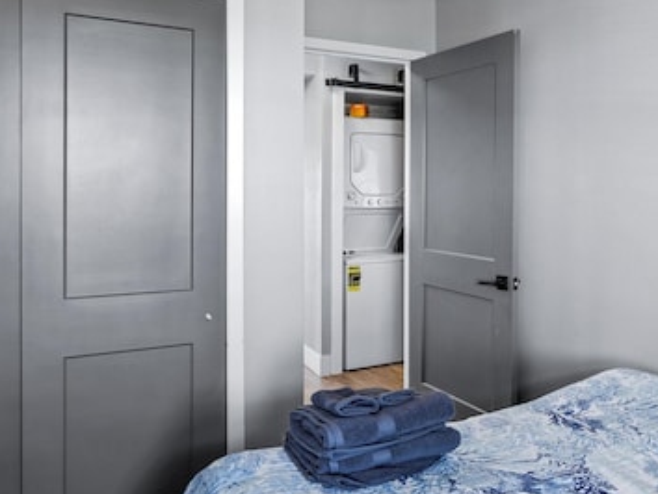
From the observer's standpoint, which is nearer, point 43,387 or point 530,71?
point 43,387

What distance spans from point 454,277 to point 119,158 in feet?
5.82

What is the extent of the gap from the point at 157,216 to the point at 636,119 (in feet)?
6.19

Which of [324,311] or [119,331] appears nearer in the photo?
[119,331]

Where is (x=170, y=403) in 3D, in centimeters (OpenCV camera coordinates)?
(-57, 58, 250)

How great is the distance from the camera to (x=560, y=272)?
111 inches

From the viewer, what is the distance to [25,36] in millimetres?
2214

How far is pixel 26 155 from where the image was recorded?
2.25 metres

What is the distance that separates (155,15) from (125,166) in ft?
1.84

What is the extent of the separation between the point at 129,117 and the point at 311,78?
2659 mm

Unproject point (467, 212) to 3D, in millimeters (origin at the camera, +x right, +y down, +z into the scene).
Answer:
(723, -180, 3221)

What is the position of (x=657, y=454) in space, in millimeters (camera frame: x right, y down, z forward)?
(873, 551, 1630)

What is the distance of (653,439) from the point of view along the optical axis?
170 centimetres

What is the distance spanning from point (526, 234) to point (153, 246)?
1712mm

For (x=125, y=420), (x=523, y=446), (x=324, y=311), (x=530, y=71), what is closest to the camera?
(x=523, y=446)

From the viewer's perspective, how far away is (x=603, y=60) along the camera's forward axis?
2515 mm

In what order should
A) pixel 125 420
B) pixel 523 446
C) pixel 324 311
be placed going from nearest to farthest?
1. pixel 523 446
2. pixel 125 420
3. pixel 324 311

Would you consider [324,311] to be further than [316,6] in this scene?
Yes

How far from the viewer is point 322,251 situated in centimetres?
486

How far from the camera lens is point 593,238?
2.61 metres

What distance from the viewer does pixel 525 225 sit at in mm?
3032

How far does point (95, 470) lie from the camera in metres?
2.42

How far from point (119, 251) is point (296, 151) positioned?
0.76 m
